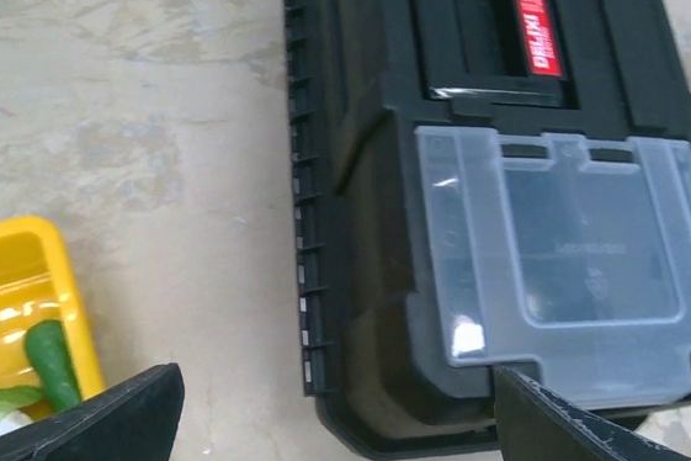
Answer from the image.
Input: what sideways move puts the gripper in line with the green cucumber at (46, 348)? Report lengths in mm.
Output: From here, 190 mm left.
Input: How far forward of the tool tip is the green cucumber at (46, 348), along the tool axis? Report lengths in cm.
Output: Close to 11.1 cm.
